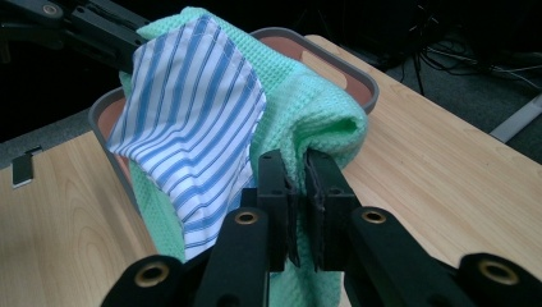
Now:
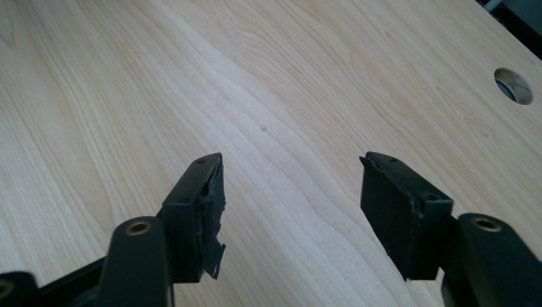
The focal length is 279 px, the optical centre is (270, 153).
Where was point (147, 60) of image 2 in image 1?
out of view
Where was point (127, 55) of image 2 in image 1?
out of view
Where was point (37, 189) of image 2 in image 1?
out of view
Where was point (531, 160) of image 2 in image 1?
out of view
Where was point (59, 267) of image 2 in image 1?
out of view
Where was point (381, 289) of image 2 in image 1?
out of view
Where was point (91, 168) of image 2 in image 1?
out of view
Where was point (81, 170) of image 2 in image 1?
out of view
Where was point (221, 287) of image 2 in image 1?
out of view
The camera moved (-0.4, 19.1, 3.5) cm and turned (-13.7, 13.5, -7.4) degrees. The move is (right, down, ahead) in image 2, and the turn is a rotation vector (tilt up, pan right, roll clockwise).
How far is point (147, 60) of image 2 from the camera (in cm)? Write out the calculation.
Match in image 1: out of view, so can't triangulate
Estimated depth ≈ 20.1 cm
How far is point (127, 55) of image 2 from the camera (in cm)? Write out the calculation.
Match in image 1: out of view, so can't triangulate
Estimated depth ≈ 19.8 cm
